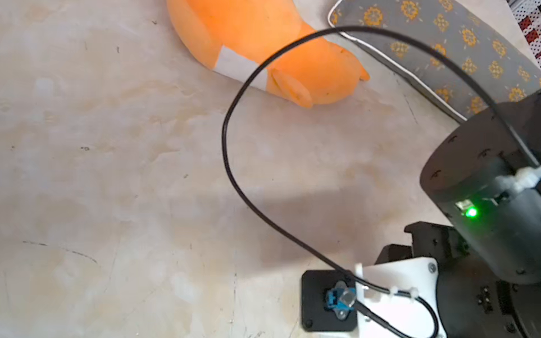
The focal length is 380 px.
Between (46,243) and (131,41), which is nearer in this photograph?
(46,243)

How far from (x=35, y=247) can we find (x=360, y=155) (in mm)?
298

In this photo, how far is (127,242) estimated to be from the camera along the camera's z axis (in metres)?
0.296

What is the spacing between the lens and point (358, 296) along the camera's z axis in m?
0.222

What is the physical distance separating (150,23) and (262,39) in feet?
0.410

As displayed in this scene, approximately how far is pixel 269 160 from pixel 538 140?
0.819 ft

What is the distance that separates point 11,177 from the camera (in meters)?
0.287

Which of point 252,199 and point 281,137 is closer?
point 252,199

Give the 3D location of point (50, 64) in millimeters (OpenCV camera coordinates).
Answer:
(-178, -81, 327)

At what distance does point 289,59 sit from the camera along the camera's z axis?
341mm

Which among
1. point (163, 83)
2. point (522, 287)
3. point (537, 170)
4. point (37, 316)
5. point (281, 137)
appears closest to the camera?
point (537, 170)

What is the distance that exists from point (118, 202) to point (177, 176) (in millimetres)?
49

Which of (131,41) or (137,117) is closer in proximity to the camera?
(137,117)

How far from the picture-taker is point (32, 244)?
0.904 ft

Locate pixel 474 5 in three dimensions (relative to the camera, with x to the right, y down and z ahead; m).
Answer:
(0.360, -0.268, 0.627)

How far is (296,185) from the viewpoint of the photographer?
36.5 centimetres

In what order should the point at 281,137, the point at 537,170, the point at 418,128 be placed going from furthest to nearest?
the point at 418,128 → the point at 281,137 → the point at 537,170

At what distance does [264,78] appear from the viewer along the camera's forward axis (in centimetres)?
35.4

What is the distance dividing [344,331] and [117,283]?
16.5cm

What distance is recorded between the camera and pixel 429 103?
48.0cm

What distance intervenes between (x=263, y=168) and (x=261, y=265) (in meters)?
0.085

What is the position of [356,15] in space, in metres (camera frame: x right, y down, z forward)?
(0.105, -0.174, 0.446)

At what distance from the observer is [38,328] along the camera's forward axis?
0.259 metres
